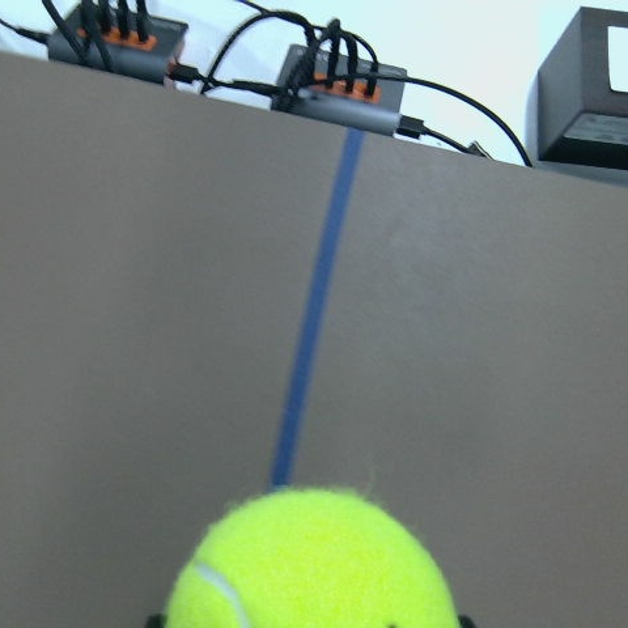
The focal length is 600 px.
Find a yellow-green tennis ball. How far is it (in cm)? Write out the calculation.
Pixel: (382, 576)
Edges: (192, 558), (431, 558)
Apparent size = 431 − 192 = 239 px
Actual size ≈ 5.6 cm
Distance = focal length × actual size / apparent size = 600 × 5.6 / 239 = 14.1 cm
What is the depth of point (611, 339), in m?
0.315
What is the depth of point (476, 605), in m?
0.288
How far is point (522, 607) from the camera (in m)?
0.288
